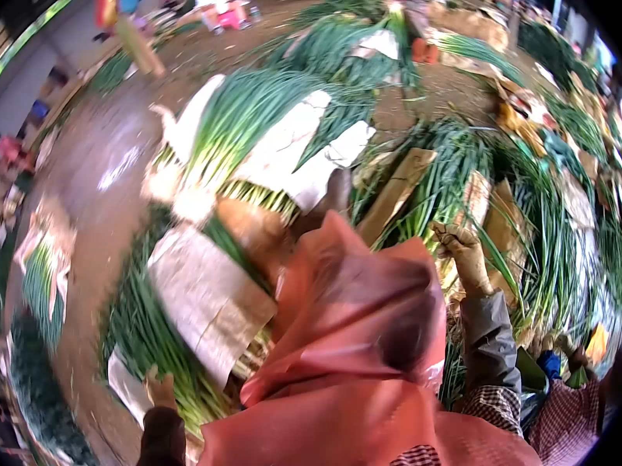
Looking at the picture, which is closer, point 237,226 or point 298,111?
point 237,226

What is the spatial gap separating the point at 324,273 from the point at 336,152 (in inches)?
26.04

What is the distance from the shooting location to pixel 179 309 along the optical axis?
0.651m

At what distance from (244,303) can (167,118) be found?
74.1cm

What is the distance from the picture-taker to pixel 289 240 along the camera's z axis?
91.0cm

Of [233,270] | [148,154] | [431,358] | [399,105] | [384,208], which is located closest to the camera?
[431,358]

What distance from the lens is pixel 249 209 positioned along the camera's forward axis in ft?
2.774

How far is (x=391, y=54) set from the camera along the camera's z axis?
1.192 m

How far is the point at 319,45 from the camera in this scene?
3.950 ft

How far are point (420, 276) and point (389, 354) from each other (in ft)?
0.544

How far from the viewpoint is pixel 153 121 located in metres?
1.323

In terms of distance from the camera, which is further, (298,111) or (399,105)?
(399,105)

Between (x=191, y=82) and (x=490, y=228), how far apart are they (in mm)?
2234

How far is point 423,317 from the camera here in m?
0.412

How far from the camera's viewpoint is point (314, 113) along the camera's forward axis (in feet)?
3.147

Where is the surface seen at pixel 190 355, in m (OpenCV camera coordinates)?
(-0.366, 0.381, 0.603)

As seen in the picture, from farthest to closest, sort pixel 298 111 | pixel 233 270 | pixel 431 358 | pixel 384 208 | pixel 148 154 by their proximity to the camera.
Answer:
pixel 148 154 > pixel 298 111 > pixel 384 208 > pixel 233 270 > pixel 431 358

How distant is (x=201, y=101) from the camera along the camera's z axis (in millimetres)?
873

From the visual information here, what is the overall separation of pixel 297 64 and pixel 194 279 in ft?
4.692

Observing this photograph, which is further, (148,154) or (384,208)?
(148,154)

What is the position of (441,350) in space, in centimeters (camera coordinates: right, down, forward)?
(28.9, 25.4, 41.9)

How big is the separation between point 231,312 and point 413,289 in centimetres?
48.5

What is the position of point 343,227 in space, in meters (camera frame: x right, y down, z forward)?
(0.075, -0.013, 0.553)
